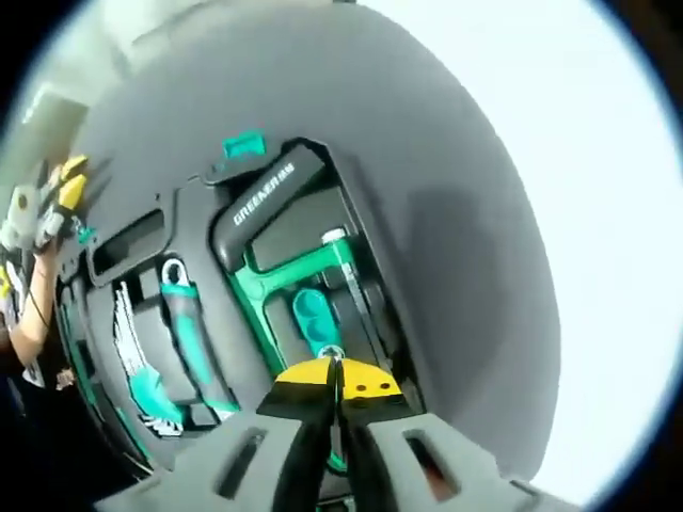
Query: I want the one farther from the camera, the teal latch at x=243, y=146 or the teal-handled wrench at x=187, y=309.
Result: The teal latch.
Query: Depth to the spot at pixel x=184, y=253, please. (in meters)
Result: 0.124 meters.
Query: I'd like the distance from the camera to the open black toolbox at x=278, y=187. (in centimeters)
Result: 13.5 centimeters.
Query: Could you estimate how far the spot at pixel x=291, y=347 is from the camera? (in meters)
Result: 0.126 meters.
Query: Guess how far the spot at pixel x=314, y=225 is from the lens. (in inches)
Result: 5.5 inches.
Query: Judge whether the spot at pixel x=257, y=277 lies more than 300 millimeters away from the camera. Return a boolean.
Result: False
